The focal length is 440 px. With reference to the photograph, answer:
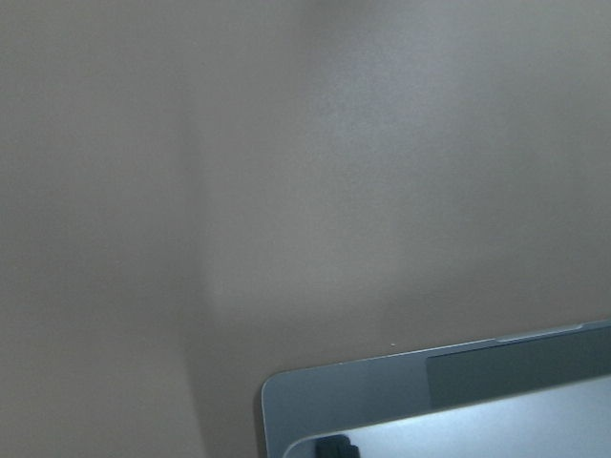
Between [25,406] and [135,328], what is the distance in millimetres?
57

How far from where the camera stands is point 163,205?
225 mm

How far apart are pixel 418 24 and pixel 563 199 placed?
13.9 cm

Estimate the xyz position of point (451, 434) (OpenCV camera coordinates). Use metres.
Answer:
(0.074, 0.103, 0.225)

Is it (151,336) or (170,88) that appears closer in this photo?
(151,336)

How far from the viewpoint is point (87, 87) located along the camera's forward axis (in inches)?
8.95

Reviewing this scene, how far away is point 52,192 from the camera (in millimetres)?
217

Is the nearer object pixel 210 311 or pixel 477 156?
pixel 210 311

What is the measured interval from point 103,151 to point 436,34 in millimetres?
204

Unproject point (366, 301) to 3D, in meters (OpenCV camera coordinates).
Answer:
(0.032, 0.037, 0.237)

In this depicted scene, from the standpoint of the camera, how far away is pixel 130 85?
231 millimetres

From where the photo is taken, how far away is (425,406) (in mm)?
226

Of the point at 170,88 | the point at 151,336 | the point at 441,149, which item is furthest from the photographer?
the point at 441,149

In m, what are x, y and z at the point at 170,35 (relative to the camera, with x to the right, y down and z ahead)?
(-0.073, -0.106, 0.239)

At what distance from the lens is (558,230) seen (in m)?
0.266

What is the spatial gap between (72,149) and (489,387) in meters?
0.246

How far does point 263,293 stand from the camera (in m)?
0.228

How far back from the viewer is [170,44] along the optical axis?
239 millimetres

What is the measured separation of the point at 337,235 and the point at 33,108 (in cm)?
16.6

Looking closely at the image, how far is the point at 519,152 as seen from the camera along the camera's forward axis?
0.884ft

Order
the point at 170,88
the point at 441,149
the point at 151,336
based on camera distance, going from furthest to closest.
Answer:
the point at 441,149
the point at 170,88
the point at 151,336

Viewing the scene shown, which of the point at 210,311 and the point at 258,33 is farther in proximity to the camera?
the point at 258,33

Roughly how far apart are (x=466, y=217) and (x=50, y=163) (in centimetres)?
22.3
